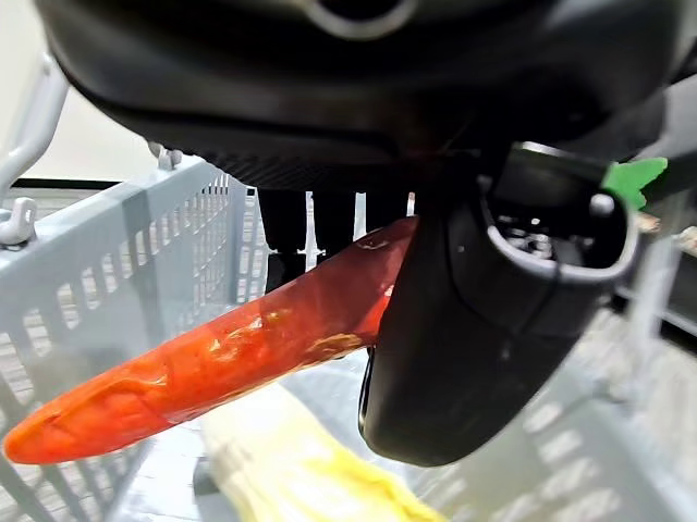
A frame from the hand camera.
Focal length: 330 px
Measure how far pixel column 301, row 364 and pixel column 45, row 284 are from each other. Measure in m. They're about 0.133 meters apart.
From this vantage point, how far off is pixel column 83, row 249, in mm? Roughly 164 millimeters from the viewpoint.
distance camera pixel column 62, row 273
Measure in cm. Roughly 15.3 centimeters.
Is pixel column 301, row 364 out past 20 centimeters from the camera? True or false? false
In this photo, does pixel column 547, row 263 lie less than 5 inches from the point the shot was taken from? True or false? true
